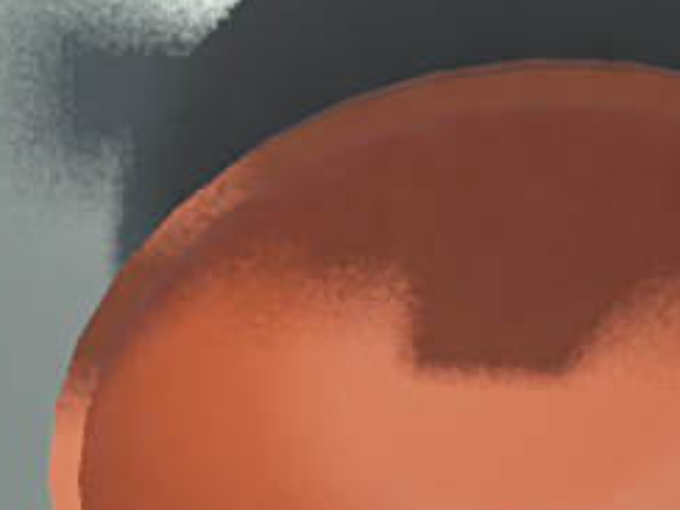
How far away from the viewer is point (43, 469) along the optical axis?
17.8 centimetres

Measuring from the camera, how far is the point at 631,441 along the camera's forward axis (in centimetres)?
16.7

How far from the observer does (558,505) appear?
0.172 metres

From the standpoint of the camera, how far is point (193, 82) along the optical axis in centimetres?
15.1

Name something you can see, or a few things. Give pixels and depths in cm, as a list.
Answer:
- bowl (558,430): 16.7 cm

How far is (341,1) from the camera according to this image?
0.146m

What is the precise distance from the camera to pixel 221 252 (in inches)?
5.63

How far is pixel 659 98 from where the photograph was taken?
11.7cm
